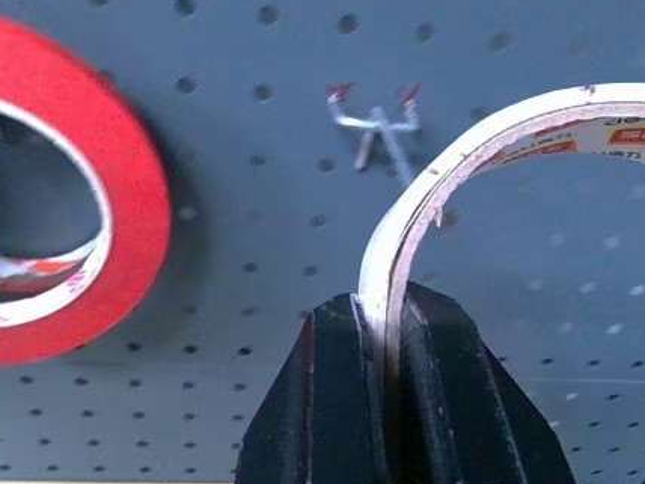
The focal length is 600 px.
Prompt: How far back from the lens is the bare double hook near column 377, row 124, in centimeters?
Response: 21.7 cm

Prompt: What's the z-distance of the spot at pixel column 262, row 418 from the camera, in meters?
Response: 0.068 m

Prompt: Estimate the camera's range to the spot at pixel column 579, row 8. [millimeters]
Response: 201 mm

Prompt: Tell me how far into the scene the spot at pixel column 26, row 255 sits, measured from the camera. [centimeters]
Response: 22.9 cm

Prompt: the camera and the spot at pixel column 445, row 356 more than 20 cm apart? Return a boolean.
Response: false

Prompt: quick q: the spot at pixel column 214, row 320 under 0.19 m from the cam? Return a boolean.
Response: false

